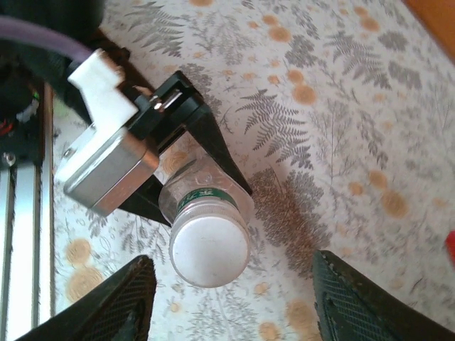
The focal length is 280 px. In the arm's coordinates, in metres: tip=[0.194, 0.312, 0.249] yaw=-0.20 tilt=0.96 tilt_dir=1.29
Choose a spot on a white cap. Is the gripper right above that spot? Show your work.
White cap: pixel (209, 248)
Where the gripper would land: (225, 279)
Offset right in the image ≈ -0.009 m
Offset up in the image ≈ 0.013 m
Image right, in the arm's axes = (cos(yaw), sin(yaw)) = (cos(-0.20), sin(-0.20)) = (0.980, -0.199)
Image up, in the arm's axes = (-sin(yaw), cos(yaw)) = (0.199, 0.980)
Move = offset right × image right + offset up × image up = -0.009 × (0.980, -0.199) + 0.013 × (0.199, 0.980) = (-0.006, 0.015) m
Target = tip + move = (0.194, 0.312) + (-0.006, 0.015) = (0.188, 0.327) m
Length of the move = √((-0.006)² + 0.015²) = 0.016 m
Lined up (within 0.02 m)? 0.016 < 0.02, so yes
